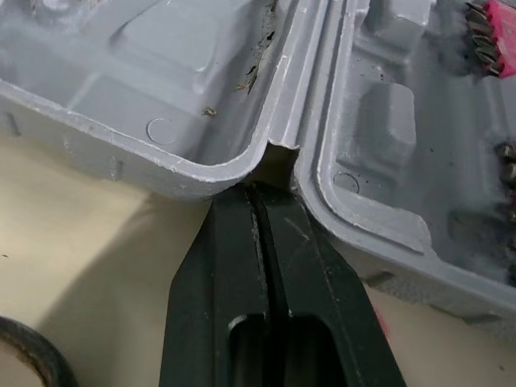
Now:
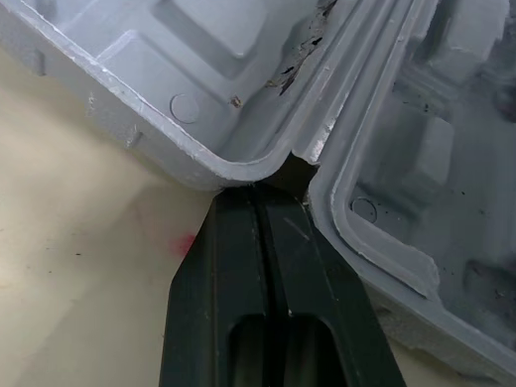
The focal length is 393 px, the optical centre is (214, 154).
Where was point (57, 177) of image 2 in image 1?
hidden
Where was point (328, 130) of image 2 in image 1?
moved
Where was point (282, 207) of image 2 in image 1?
on the gripper
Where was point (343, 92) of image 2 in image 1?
moved
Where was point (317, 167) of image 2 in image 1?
moved
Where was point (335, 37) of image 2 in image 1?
moved
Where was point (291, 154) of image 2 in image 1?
moved
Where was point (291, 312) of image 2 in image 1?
on the gripper
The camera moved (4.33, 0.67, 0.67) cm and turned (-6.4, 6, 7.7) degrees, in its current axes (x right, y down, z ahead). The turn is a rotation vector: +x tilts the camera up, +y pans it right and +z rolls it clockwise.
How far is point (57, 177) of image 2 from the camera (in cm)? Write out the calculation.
Match in image 1: hidden, so can't triangulate
Estimated depth ≈ 9.4 cm
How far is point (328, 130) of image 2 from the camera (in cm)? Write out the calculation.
Match in image 1: it moved, so can't triangulate
Estimated depth ≈ 8.9 cm
